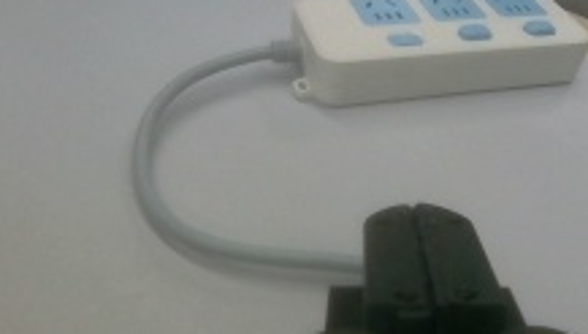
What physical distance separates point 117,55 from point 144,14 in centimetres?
4.8

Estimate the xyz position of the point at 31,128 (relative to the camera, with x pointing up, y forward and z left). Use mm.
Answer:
(17, 296, 123)

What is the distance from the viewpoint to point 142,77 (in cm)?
33.3

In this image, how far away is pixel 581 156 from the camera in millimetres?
298

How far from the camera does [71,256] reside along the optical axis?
23.8 cm

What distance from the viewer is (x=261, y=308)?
0.221m

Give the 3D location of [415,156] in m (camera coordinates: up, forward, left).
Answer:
(0.005, 0.292, -0.061)

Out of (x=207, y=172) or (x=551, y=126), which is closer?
(x=207, y=172)

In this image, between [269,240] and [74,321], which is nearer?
[74,321]

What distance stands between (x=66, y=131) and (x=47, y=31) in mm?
98

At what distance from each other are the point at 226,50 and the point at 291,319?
0.625ft

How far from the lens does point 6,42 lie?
1.155 ft

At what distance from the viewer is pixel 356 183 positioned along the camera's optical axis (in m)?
0.275

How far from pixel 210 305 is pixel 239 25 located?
211 millimetres

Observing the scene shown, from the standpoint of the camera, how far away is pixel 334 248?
0.804 ft

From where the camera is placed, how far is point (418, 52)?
30.9 cm

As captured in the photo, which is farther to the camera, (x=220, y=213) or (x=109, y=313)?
(x=220, y=213)

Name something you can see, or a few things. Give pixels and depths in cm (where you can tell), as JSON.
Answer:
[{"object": "power strip", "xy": [437, 44], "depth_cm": 31.6}, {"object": "cable", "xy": [144, 177]}]
